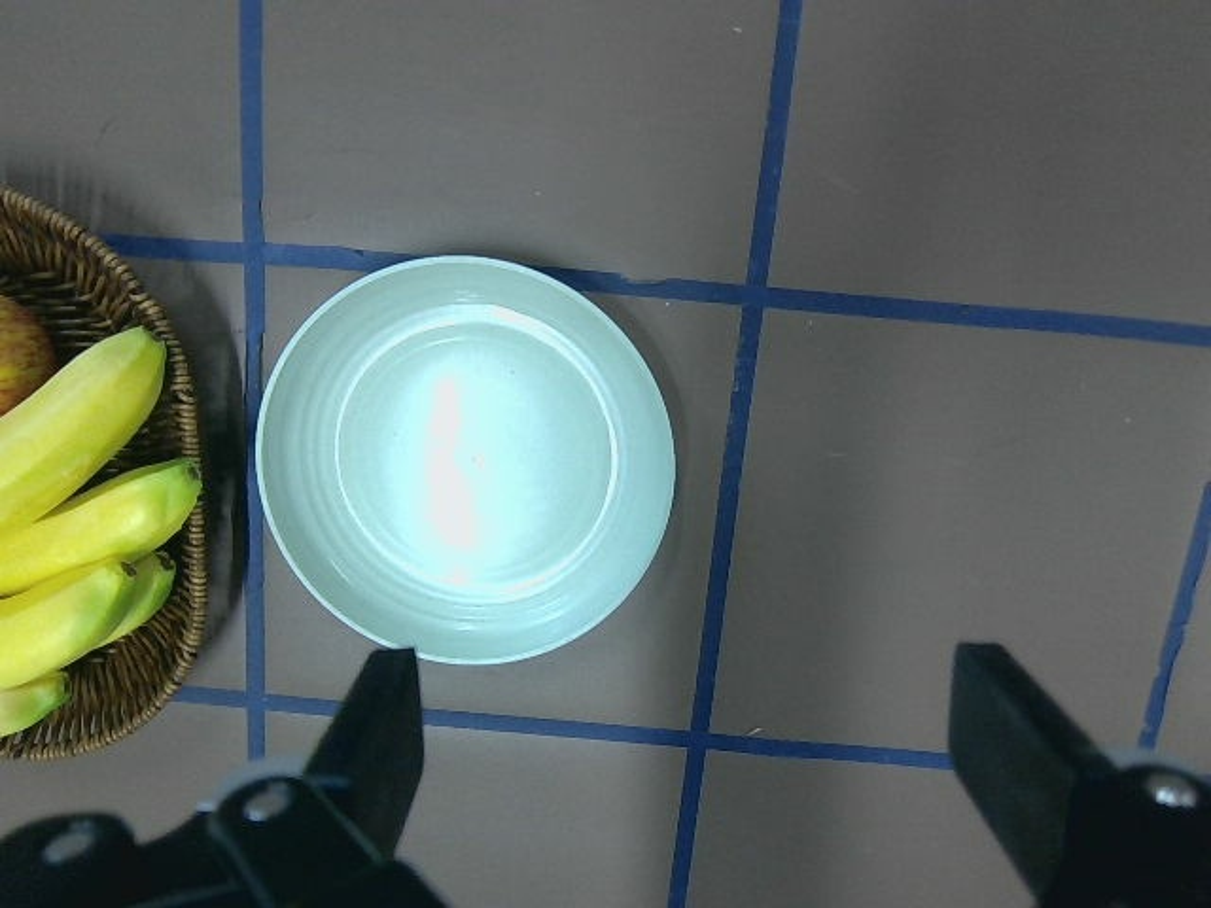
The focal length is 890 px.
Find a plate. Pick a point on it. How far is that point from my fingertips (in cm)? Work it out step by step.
Where the fingertips would meet: pixel (684, 665), depth ≈ 15.9 cm
Plate: pixel (464, 436), depth ≈ 43.2 cm
Forward = object depth - fingertip depth = 43.2 - 15.9 = 27.3 cm
Right of the fingertips ≈ -8.7 cm
Down from the fingertips ≈ -4.6 cm
Distance = √(forward² + right² + down²) = √(27.3² + (-8.7)² + (-4.6)²) = 29.0 cm
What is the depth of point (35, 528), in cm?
38.5
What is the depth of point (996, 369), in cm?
42.6
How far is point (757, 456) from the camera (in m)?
0.439
